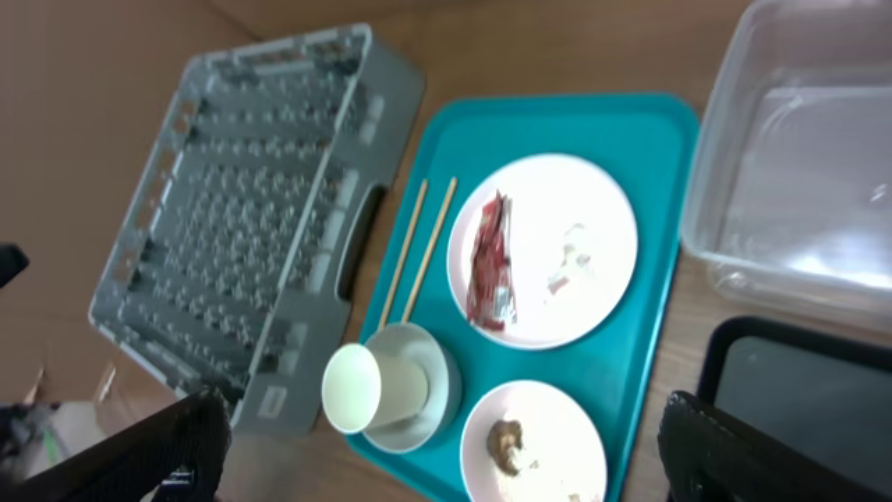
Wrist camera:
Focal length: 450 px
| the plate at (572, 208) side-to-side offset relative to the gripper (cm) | 12.1 to the right |
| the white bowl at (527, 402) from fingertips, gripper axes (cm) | 7.3 to the right, 21.4 down and 23.2 forward |
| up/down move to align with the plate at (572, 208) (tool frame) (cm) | 7.1 down |
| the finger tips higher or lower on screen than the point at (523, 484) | higher |
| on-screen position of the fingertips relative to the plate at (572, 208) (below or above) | below |
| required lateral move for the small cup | left |
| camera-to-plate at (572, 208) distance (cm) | 42.8 |
